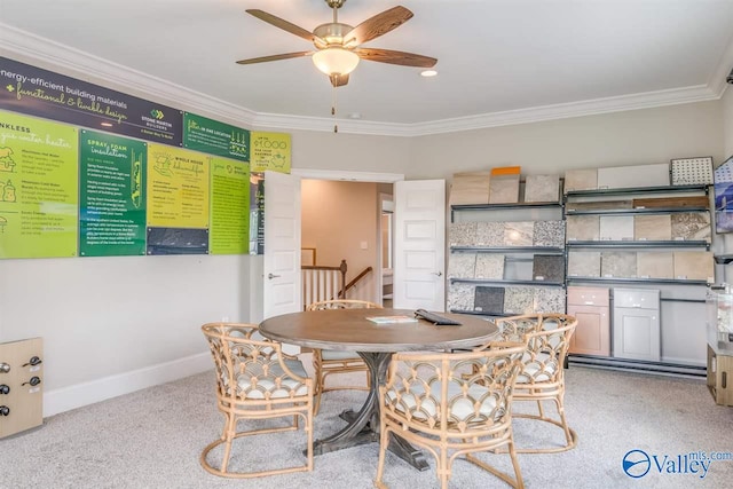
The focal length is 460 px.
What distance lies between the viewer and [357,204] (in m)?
7.62

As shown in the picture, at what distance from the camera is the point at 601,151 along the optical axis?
15.2 ft

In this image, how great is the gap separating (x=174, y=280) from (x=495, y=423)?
3234 millimetres

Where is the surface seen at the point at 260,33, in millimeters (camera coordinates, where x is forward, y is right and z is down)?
(3174, -733, -1458)

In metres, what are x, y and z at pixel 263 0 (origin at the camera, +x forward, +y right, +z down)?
(2.73, -0.61, -1.45)

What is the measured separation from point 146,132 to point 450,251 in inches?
128

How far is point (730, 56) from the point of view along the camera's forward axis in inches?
135

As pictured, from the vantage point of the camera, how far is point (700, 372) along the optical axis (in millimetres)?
4105

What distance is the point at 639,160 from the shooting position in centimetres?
448

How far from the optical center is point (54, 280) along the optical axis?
336 centimetres

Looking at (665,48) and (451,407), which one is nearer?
(451,407)

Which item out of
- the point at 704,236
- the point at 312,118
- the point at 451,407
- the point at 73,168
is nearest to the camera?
the point at 451,407

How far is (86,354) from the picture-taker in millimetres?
3562

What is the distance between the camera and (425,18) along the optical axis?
2941 mm

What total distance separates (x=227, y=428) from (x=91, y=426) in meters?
1.27

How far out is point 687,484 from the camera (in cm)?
230

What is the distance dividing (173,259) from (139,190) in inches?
27.4

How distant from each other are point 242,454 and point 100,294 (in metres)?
1.91

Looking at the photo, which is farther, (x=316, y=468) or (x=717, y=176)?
(x=717, y=176)

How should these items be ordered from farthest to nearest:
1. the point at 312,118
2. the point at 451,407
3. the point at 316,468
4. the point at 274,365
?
the point at 312,118
the point at 274,365
the point at 316,468
the point at 451,407

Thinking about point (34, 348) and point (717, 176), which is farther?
point (717, 176)

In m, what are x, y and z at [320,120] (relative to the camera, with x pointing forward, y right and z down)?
(5.21, -0.53, -1.40)

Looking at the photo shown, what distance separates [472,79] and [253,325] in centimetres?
277
